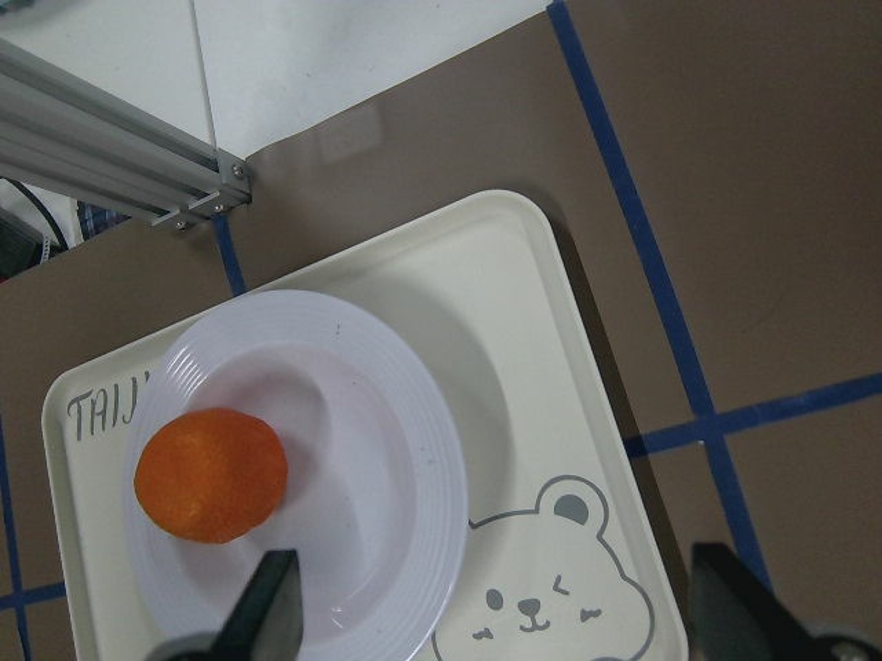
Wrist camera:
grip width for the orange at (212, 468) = 8 centimeters.
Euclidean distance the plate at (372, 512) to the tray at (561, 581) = 11 centimeters.
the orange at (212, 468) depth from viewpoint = 32 centimeters.
